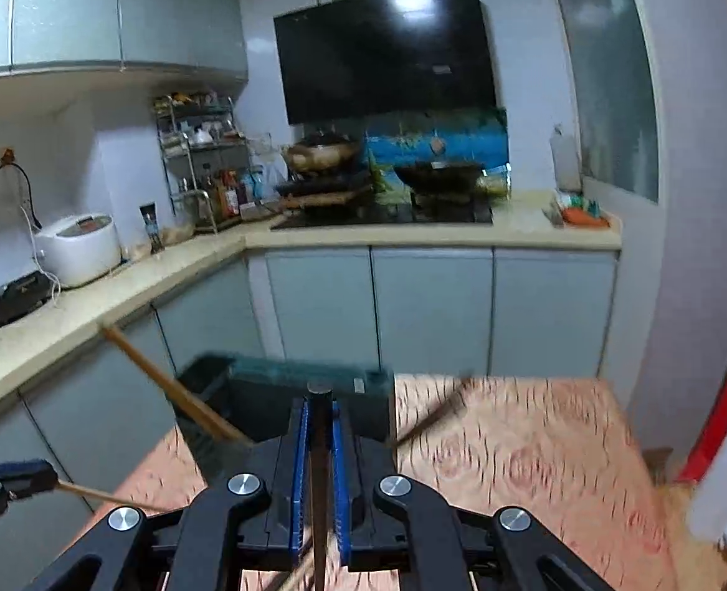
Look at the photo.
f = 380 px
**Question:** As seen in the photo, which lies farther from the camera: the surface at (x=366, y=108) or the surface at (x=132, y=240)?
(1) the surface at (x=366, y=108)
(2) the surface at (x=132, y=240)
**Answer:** 1

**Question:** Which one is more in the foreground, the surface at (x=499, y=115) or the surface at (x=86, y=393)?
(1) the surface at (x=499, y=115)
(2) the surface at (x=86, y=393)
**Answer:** 2

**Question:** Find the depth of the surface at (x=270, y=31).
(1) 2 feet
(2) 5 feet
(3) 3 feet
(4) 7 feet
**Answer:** 2

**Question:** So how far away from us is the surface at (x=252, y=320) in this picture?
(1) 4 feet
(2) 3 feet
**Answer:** 1

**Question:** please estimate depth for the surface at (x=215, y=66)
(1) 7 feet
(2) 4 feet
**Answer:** 2

